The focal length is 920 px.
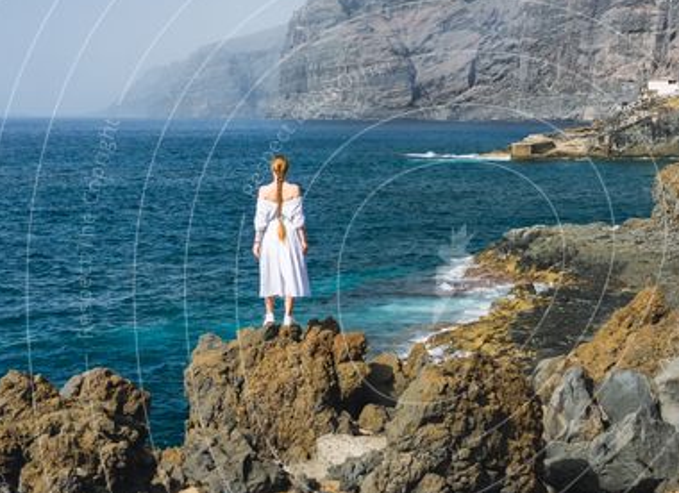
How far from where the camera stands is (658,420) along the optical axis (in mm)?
13628

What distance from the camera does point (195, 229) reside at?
6140cm

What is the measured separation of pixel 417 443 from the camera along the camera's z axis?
1127 cm

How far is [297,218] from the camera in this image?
13.8 metres

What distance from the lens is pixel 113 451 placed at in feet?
36.7

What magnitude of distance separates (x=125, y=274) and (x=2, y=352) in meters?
13.6

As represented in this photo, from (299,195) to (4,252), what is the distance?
44820 mm

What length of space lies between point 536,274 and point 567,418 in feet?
87.2

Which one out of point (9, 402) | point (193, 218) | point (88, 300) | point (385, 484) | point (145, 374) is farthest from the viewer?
point (193, 218)

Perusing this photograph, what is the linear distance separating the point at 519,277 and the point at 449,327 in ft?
28.8

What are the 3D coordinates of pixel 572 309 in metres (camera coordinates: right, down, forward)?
(8.82, 2.38, 33.92)

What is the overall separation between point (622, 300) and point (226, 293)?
17.4 m

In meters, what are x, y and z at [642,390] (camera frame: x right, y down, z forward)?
(5.07, 2.40, 14.79)

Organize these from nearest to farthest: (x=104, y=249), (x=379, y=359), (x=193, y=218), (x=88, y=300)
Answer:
(x=379, y=359), (x=88, y=300), (x=104, y=249), (x=193, y=218)

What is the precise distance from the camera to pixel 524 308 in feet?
113

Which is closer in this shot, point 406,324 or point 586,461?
point 586,461

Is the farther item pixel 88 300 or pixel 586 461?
pixel 88 300

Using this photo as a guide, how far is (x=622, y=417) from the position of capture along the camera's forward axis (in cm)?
1448

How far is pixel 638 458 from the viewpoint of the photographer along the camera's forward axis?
41.4 feet

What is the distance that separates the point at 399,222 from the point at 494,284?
2334cm

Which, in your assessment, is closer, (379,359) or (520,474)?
(520,474)

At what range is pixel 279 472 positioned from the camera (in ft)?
44.4

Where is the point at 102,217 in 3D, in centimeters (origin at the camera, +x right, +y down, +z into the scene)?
(-1680, -198, 6883)
